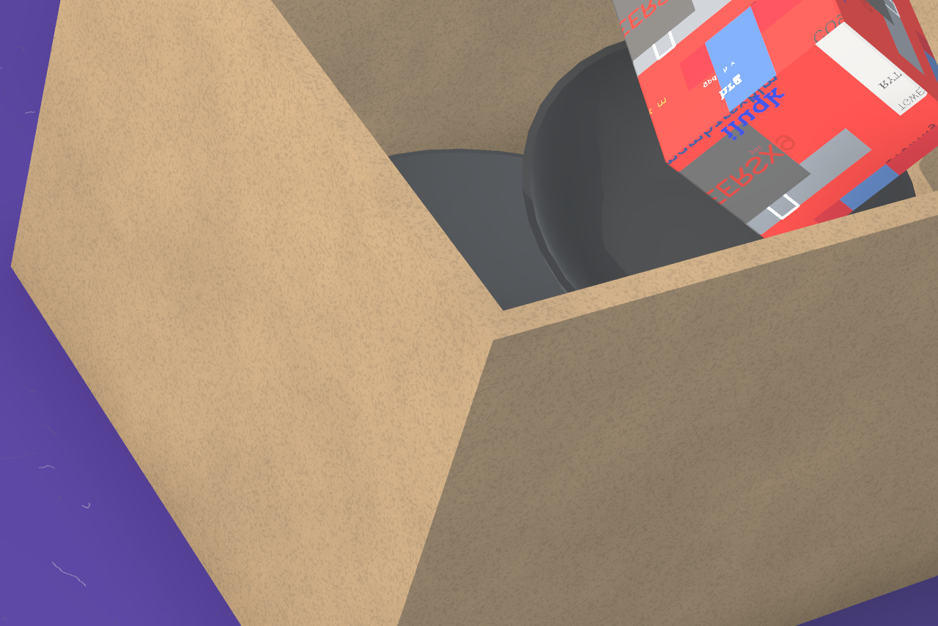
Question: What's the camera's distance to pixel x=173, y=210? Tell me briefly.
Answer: Looks like 114.2 centimetres.

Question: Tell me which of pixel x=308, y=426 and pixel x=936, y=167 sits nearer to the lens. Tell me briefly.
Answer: Pixel x=308, y=426 is closer.

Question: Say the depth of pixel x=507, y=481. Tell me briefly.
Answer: It's 104.7 centimetres away.

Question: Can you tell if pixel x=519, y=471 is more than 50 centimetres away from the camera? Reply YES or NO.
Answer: YES.

